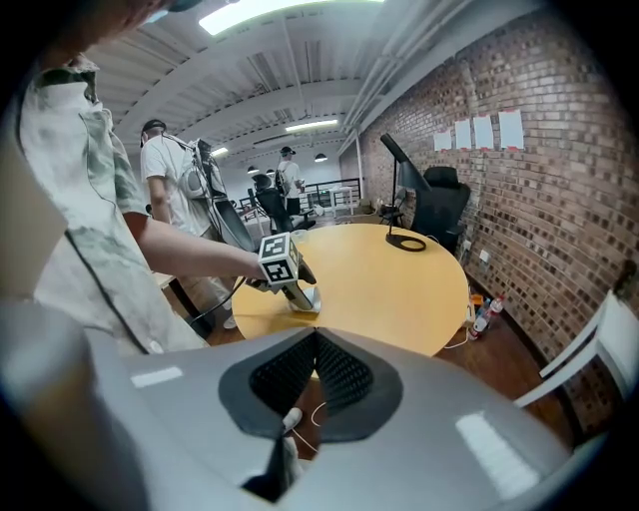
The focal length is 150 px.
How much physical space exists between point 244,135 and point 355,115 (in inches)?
127.77

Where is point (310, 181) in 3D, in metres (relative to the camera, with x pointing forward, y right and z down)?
(5.145, -0.339, -2.656)

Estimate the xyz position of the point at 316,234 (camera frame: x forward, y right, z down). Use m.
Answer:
(1.000, -0.023, -0.137)

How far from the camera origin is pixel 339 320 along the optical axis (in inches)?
14.91

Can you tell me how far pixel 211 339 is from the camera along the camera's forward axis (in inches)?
44.81

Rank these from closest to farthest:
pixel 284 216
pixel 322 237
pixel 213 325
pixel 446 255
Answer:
1. pixel 446 255
2. pixel 322 237
3. pixel 213 325
4. pixel 284 216

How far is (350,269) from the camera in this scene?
581mm

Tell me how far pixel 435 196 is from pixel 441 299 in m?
1.18

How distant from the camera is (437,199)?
42.50 inches

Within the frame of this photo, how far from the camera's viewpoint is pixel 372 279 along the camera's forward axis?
0.51m

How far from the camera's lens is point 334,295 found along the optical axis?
46.6 cm

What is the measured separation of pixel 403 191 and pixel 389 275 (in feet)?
7.73

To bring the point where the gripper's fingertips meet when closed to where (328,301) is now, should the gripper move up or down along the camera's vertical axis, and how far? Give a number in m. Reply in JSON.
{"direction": "down", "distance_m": 0.092}

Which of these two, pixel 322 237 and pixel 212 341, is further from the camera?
pixel 212 341

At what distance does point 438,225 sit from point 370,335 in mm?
1303

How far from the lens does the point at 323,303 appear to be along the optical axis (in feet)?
1.45

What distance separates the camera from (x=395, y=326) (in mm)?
331

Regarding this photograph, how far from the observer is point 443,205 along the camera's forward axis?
3.427 ft

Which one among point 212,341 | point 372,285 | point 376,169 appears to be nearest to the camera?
point 372,285

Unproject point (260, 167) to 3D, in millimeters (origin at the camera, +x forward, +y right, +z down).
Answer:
(4734, -2103, -3104)

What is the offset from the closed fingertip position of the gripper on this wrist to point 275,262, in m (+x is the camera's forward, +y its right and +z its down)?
(0.164, -0.074, -0.037)

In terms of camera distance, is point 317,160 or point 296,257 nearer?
point 296,257

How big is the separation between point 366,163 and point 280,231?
3.39 meters

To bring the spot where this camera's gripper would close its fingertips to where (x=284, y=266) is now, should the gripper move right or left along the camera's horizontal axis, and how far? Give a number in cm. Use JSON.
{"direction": "left", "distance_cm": 5.9}

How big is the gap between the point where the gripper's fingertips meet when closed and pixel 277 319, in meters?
0.35

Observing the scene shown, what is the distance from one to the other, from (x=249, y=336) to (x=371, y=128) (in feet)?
13.69

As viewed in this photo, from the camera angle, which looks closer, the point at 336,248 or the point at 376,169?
the point at 336,248
